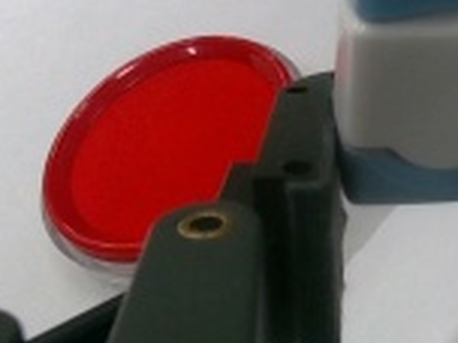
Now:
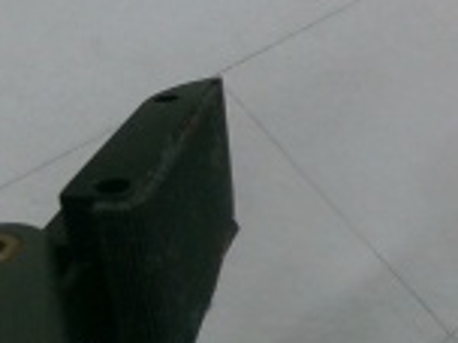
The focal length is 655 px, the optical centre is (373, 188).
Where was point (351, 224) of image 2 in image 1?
out of view
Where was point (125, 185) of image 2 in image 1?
on the gripper
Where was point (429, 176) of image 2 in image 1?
out of view
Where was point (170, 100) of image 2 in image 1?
on the gripper
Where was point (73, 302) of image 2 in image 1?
on the gripper
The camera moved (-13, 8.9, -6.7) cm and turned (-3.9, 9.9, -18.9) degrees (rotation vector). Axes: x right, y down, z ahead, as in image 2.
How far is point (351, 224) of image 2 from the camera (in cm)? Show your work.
Same point in image 1: out of view, so can't triangulate
Depth by eye ≈ 15.3 cm
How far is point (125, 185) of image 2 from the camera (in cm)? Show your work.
Same point in image 1: it moves with the camera, so can't triangulate
Depth by eye ≈ 8.0 cm
